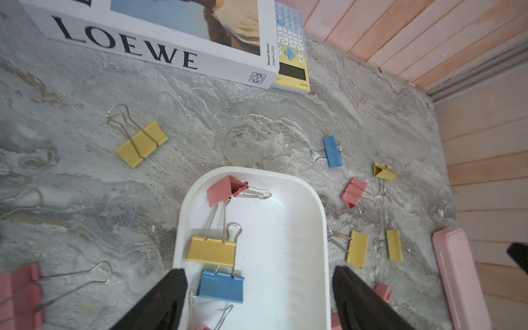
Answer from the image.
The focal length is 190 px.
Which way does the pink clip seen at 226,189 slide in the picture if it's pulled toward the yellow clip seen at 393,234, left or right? right
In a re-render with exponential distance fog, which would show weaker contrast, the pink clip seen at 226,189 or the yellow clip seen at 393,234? the yellow clip
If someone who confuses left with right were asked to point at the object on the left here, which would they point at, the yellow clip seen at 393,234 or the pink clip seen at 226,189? the yellow clip
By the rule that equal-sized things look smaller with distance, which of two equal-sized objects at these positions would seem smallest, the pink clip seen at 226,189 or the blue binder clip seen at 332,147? the blue binder clip
